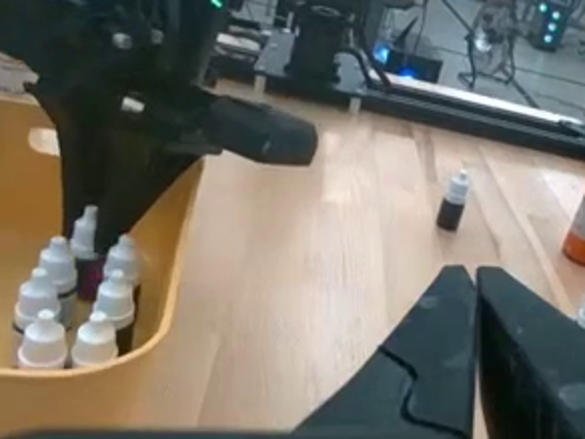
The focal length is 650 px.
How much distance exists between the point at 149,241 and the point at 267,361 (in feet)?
0.306

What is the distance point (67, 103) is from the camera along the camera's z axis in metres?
0.285

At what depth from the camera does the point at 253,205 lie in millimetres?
488

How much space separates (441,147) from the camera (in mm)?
671

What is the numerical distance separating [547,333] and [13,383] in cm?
18.4

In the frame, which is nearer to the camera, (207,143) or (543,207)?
(207,143)

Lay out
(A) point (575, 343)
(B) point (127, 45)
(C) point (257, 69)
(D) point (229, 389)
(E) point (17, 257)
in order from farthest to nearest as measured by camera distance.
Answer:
(C) point (257, 69), (E) point (17, 257), (D) point (229, 389), (B) point (127, 45), (A) point (575, 343)

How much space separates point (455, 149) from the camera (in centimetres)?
67.3

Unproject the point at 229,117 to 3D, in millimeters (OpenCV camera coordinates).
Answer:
(-26, -45, 291)

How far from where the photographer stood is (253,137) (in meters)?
0.284

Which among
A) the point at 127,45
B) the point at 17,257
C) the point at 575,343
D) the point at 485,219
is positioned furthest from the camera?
the point at 485,219

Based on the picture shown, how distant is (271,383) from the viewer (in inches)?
12.92

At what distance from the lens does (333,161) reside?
1.924 feet

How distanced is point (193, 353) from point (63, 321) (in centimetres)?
6.3

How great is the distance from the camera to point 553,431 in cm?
6.4

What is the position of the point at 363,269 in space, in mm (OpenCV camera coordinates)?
(49, 33, 433)

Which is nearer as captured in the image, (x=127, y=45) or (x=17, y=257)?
(x=127, y=45)

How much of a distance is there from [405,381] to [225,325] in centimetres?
30.4

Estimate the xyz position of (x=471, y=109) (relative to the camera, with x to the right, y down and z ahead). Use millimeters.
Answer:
(217, -133, 750)

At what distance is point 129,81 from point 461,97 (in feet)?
1.876

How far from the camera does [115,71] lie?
27.7 cm

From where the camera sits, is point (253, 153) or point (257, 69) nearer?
point (253, 153)

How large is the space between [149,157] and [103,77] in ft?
0.140
